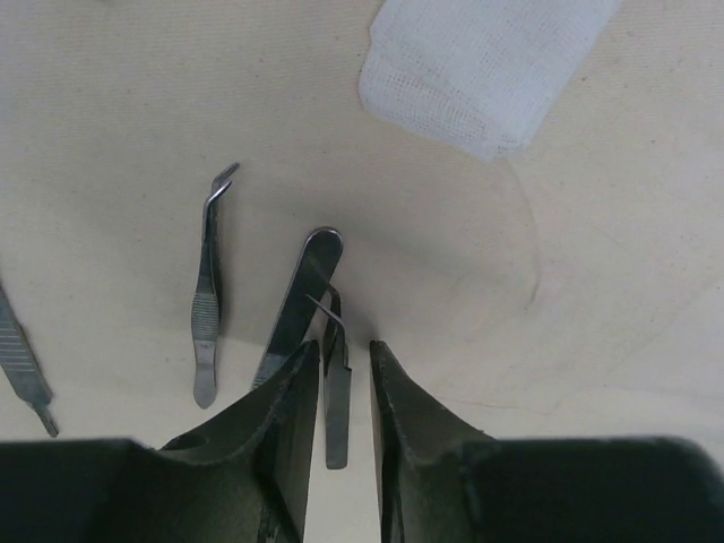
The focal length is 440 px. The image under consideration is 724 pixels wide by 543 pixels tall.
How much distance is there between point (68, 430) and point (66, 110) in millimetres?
123

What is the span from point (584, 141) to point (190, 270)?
113 millimetres

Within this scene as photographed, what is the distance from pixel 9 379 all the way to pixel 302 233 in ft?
0.361

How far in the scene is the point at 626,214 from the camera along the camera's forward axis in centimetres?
13.0

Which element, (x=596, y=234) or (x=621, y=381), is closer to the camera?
(x=596, y=234)

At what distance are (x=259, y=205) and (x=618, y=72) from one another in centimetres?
9.4

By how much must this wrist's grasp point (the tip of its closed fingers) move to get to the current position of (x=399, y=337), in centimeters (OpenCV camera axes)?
(1.9, -0.3, 0.3)

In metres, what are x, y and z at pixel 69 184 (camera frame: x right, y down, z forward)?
(-0.073, -0.022, 0.106)

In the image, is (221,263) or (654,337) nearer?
(221,263)

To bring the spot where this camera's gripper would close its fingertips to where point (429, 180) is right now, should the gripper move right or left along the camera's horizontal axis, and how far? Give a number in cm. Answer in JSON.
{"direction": "right", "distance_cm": 2.4}

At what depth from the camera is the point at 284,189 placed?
0.113 metres

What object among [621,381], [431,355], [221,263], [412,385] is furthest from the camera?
[621,381]

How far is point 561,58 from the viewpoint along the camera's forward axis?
0.333 ft

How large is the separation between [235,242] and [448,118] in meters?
0.065

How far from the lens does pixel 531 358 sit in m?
0.166

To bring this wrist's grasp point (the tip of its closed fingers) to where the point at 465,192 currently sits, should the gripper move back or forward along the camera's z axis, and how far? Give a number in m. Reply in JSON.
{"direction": "back", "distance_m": 0.028}

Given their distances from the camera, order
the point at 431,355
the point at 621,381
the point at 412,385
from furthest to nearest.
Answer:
the point at 621,381, the point at 431,355, the point at 412,385

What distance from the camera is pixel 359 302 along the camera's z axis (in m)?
0.140

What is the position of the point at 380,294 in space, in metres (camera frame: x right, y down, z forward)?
(0.004, 0.006, 0.138)

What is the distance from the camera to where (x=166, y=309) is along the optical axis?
13.2 centimetres

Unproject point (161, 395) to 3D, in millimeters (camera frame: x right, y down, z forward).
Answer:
(-74, 43, 155)

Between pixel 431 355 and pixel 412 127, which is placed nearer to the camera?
pixel 412 127

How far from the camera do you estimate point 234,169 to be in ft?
0.356

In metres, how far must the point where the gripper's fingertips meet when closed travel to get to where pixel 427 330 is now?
0.028

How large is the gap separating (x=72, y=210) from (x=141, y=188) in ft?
0.063

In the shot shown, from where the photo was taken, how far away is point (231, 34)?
9.1 cm

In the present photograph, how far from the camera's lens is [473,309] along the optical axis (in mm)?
147
